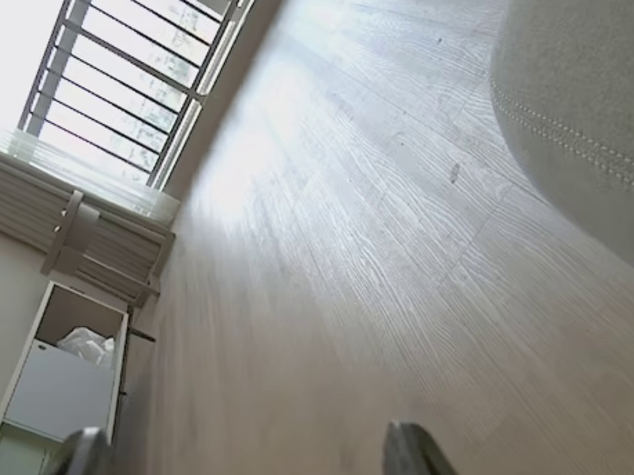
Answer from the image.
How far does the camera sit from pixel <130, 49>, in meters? ~3.45 meters
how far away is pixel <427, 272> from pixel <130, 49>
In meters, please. ~2.79 meters
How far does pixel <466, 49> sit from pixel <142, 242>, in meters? ~2.21 meters
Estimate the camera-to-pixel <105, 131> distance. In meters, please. ~3.59 meters
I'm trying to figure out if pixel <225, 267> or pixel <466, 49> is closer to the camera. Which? pixel <466, 49>
